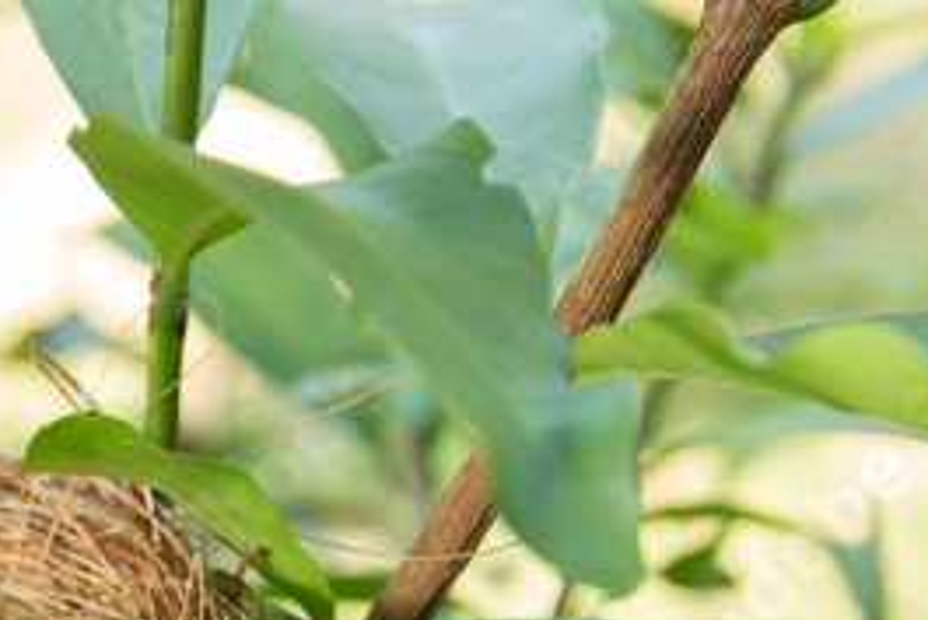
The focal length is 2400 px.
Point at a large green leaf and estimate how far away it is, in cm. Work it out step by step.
Location: (460, 324)
Opposite edges: (110, 120), (642, 569)
Span in the image = √((642 − 110)² + (569 − 120)²) = 696 px
Real span ≈ 6.5 cm
Distance from the camera = focal length × real span ÷ span in the image = 2400 × 6.5 ÷ 696 = 22.4 cm
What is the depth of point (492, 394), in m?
0.216
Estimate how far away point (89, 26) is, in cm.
31.0
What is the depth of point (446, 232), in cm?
23.7
